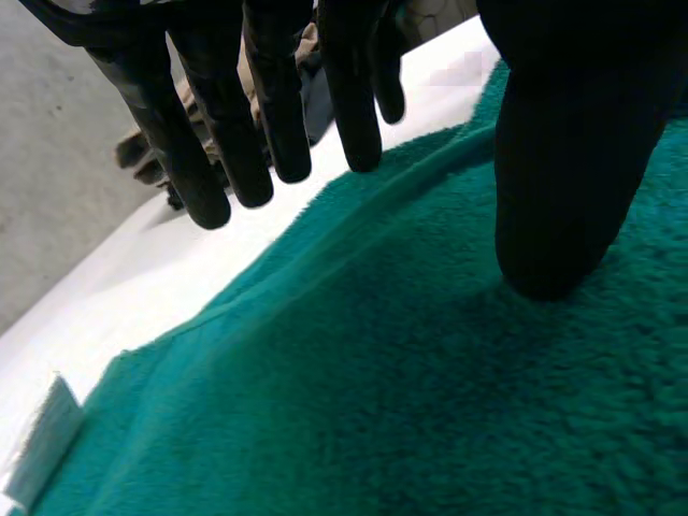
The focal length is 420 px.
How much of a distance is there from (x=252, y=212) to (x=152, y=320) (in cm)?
12.6

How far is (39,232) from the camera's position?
0.64 metres

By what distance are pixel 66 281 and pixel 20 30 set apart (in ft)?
1.47

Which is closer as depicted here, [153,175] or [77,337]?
[77,337]

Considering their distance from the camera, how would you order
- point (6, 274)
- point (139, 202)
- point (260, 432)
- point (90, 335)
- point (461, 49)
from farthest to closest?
point (139, 202) > point (6, 274) > point (461, 49) > point (90, 335) > point (260, 432)

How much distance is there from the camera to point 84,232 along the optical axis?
702 millimetres

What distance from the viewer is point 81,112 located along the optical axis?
0.76 meters

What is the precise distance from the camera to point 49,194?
0.67 m

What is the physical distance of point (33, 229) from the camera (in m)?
0.64

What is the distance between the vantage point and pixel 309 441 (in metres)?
0.12

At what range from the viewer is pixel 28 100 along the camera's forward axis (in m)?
0.68

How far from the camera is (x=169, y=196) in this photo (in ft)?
1.72

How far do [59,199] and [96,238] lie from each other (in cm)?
8.1

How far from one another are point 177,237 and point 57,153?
433 millimetres

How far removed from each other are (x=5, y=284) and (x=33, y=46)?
0.43 m

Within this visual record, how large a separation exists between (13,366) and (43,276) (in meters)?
0.27

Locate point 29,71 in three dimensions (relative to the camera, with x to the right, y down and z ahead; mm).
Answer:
(-526, -318, 698)

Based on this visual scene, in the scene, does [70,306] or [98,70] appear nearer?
[70,306]

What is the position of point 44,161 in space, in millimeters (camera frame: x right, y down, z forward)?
(-487, -162, 678)

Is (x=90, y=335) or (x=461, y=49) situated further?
(x=461, y=49)

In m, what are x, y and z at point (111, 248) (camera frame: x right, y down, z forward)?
(-0.344, -0.019, 0.617)

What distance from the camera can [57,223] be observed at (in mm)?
668

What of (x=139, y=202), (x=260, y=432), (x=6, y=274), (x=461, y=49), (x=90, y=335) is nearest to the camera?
(x=260, y=432)
